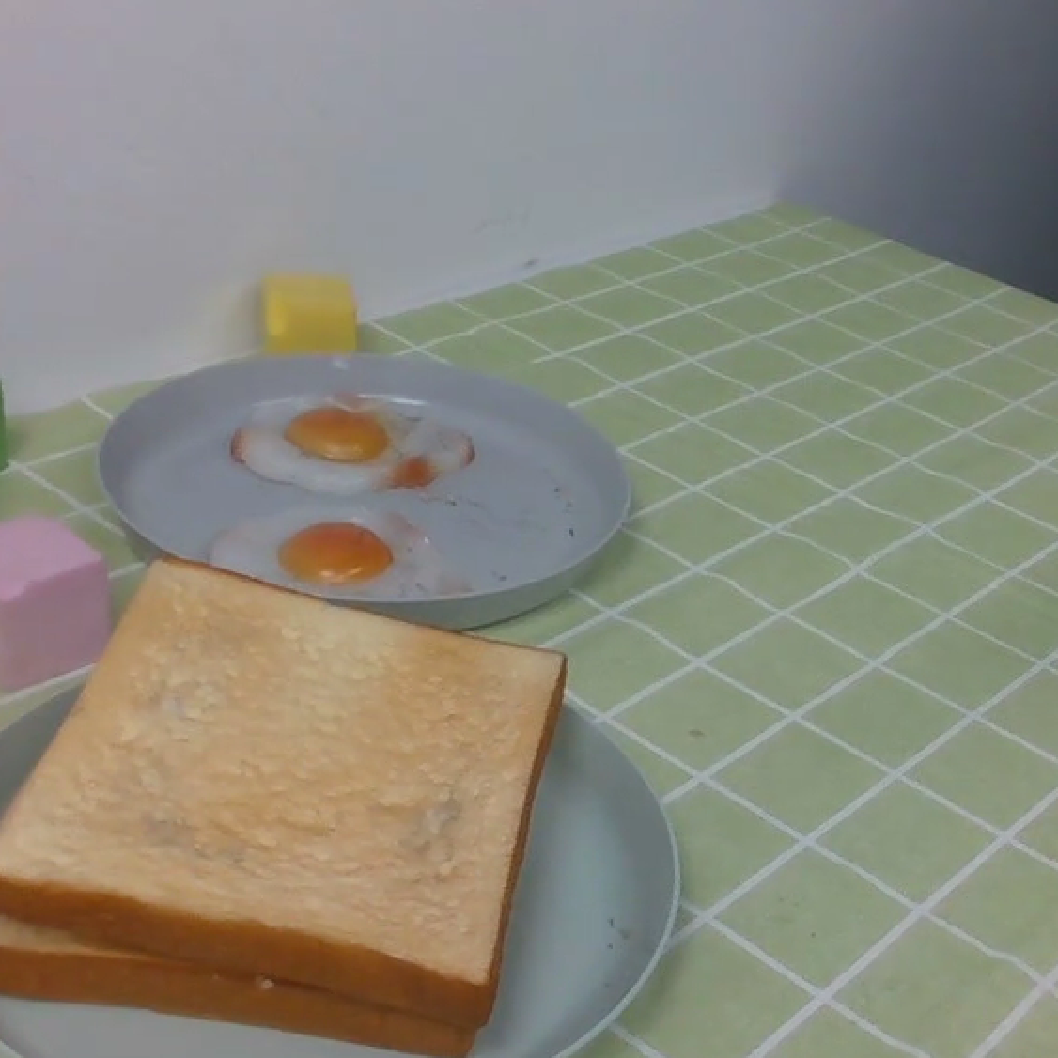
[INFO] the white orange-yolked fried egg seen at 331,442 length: 9.8 cm
